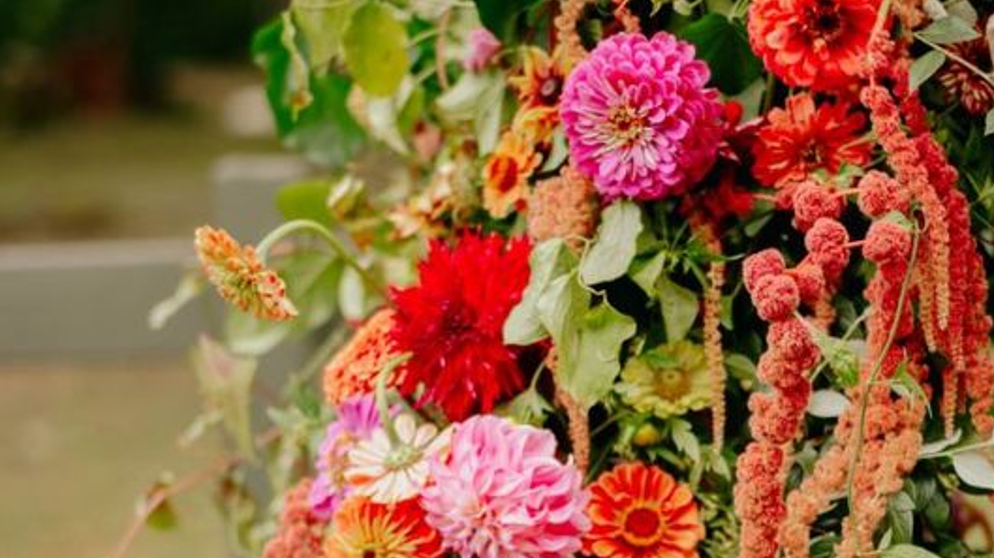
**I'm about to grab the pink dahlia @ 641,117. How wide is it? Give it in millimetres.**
93 mm

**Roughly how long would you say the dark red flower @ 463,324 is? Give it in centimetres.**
10.5 cm

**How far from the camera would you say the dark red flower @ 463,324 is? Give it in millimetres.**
1397 mm

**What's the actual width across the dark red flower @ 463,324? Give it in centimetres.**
7.4 cm

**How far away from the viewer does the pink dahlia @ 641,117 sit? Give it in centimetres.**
133.6 cm

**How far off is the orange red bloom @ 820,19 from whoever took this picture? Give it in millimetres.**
1332 mm

